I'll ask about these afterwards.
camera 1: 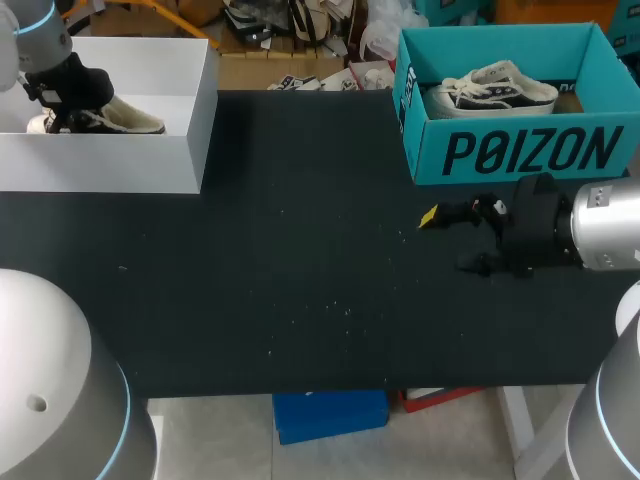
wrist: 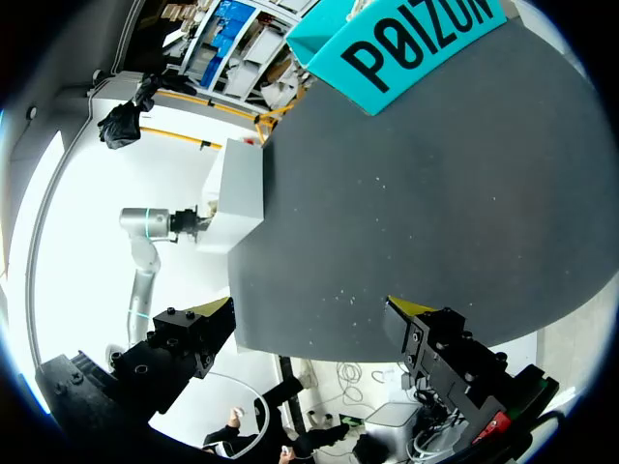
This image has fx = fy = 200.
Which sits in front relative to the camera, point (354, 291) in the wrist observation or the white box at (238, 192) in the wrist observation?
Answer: Point (354, 291) in the wrist observation.
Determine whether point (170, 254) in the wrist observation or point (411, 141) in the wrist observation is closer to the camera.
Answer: Point (411, 141) in the wrist observation.
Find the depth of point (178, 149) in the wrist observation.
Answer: About 162.4 centimetres.
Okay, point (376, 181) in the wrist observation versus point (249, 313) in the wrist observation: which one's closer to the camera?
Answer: Point (376, 181) in the wrist observation.
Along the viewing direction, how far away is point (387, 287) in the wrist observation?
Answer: About 26.0 centimetres.
